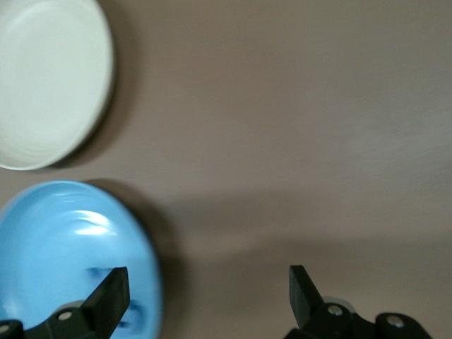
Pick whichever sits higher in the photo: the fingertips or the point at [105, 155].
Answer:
The point at [105, 155]
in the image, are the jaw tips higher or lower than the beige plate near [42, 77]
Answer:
Lower
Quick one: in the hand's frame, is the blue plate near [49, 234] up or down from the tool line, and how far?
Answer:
Down: 0.021 meters
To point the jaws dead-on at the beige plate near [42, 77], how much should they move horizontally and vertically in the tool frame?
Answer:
Left: 0.195 meters, up: 0.147 meters
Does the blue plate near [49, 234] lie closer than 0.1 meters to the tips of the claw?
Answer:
No
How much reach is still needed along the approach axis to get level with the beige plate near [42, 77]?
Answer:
About 0.158 meters
